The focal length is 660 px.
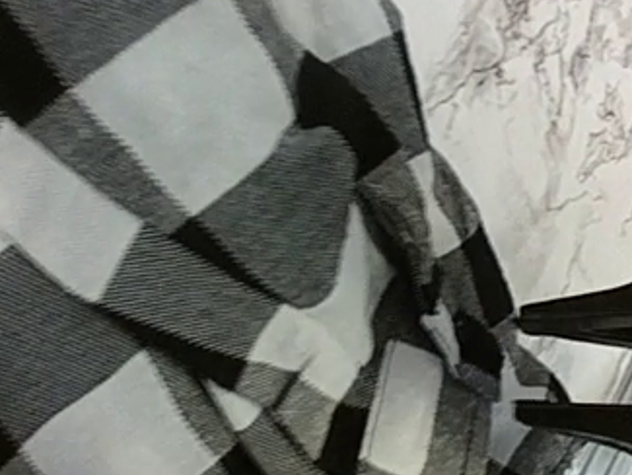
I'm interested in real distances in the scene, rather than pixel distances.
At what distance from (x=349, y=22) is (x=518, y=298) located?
0.144m

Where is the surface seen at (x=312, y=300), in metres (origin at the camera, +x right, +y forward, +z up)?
(-0.001, 0.165, -0.016)

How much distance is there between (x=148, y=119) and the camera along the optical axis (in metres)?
0.135

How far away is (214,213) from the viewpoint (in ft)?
0.482

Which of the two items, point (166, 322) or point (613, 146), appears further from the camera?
point (613, 146)

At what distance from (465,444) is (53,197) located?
136mm

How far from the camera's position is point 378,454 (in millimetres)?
177

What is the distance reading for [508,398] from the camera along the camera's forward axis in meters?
0.229

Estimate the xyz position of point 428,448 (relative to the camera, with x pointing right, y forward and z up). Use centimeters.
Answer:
(3.2, 18.4, -6.2)

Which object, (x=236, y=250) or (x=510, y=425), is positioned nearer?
(x=236, y=250)

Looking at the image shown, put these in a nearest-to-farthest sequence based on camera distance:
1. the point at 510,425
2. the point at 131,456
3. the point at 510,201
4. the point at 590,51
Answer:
1. the point at 131,456
2. the point at 510,425
3. the point at 510,201
4. the point at 590,51

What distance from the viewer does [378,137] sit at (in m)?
0.186

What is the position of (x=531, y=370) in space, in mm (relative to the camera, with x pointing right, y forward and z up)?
(85, 247, -53)

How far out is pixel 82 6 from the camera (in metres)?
0.122

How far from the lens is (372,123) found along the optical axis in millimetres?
185

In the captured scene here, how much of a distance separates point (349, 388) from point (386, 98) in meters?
0.085

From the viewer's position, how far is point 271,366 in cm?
16.4

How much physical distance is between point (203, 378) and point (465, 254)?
10.4 cm

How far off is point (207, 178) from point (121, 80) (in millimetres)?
29

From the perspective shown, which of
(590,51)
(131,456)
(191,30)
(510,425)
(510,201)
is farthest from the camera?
(590,51)

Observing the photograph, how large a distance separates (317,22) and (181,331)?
9.1cm

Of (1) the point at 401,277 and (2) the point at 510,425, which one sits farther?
(2) the point at 510,425

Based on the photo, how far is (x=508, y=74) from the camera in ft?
0.852
